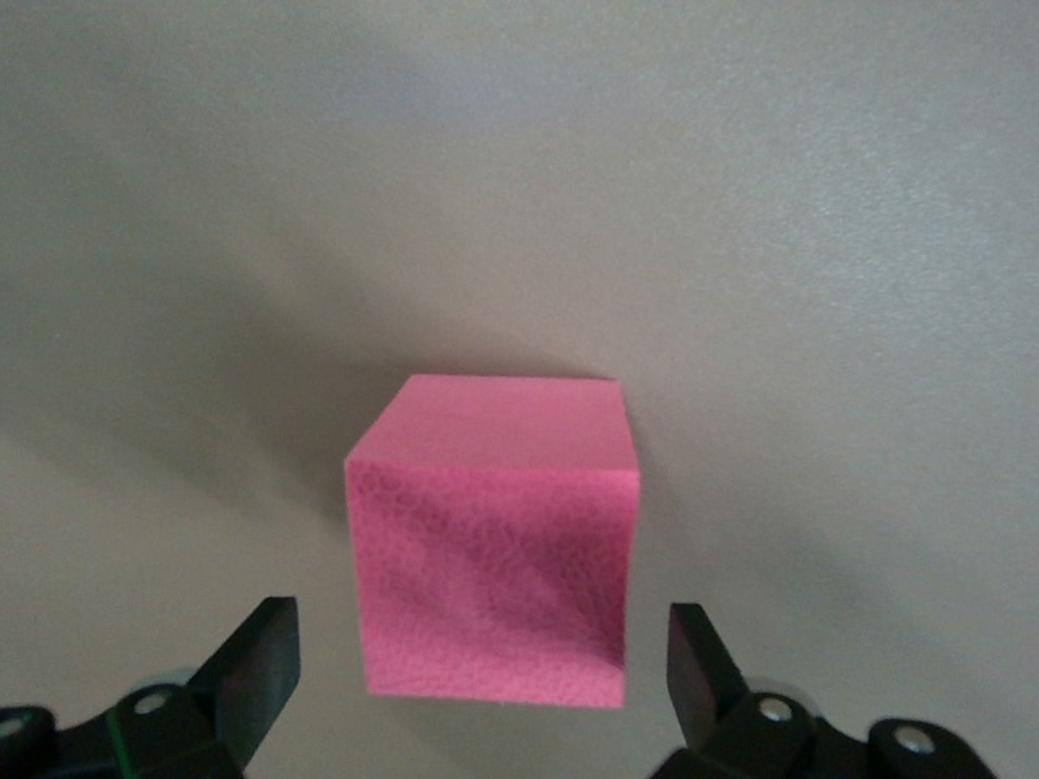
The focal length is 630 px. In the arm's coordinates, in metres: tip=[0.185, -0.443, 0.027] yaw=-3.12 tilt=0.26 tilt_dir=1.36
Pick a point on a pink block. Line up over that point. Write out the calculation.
Pink block: pixel (492, 486)
Where the gripper would land: (498, 557)
Error right in the image ≈ 0.007 m
Error up in the image ≈ 0.057 m
Image right, in the arm's axes = (cos(yaw), sin(yaw)) = (cos(-3.12), sin(-3.12)) = (-1.000, -0.022)
Image up, in the arm's axes = (-sin(yaw), cos(yaw)) = (0.022, -1.000)
Move = error right × image right + error up × image up = 0.007 × (-1.000, -0.022) + 0.057 × (0.022, -1.000) = (-0.006, -0.057) m
Goal = tip + move = (0.185, -0.443) + (-0.006, -0.057) = (0.179, -0.500) m
Length of the move = √((-0.006)² + (-0.057)²) = 0.057 m
Lined up before the move (within 0.02 m)? 0.057 ≥ 0.02, so no
